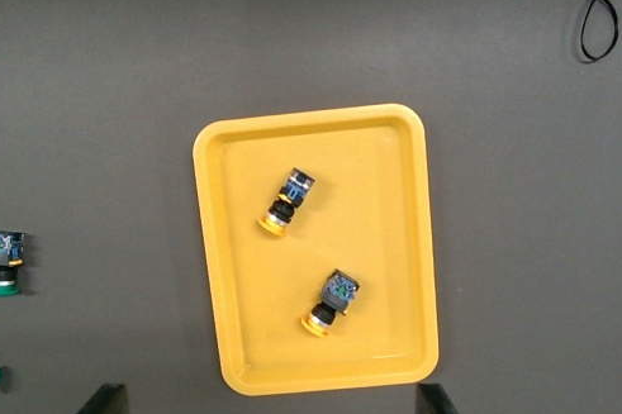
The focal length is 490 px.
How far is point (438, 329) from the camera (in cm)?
61.7
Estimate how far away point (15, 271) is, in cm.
61.9
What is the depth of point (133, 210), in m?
0.609
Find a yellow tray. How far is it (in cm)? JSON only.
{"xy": [362, 225], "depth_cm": 60.0}
